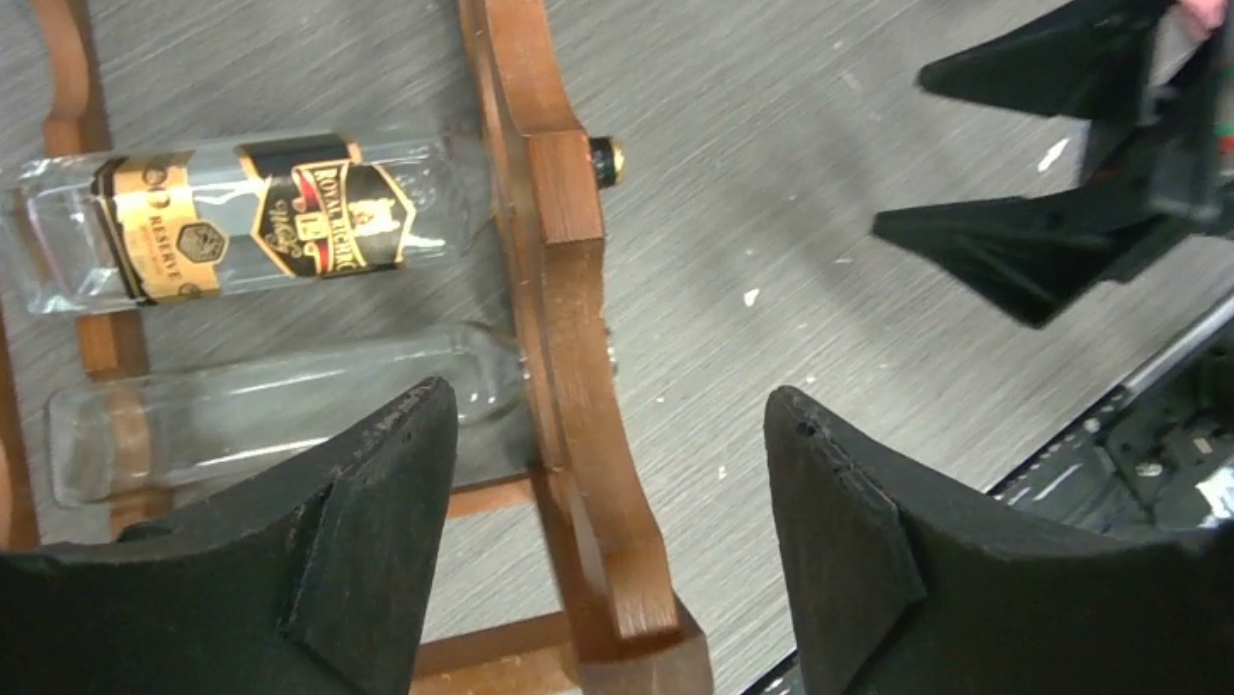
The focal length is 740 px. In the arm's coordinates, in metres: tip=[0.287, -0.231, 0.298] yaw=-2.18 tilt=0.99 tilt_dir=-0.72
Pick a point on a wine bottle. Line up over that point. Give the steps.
Wine bottle: at (230, 215)
Spot straight below the gripper: (583, 390)
Offset right in the image ≈ -0.136 m
Offset up in the image ≈ 0.073 m
Image right, in the arm's axes = (cos(yaw), sin(yaw)) = (cos(-2.18), sin(-2.18)) = (-0.572, -0.820)
Image up, in the arm's axes = (-sin(yaw), cos(yaw)) = (0.820, -0.572)
Move = offset right · image right + offset up · image up = -0.136 · (-0.572, -0.820) + 0.073 · (0.820, -0.572) = (0.138, 0.070) m
Goal = tip + move = (0.287, -0.231) + (0.138, 0.070) = (0.425, -0.161) m
Distance to move = √(0.138² + 0.070²) = 0.155 m
Lined up before moving (within 0.02 m)? 0.155 ≥ 0.02, so no
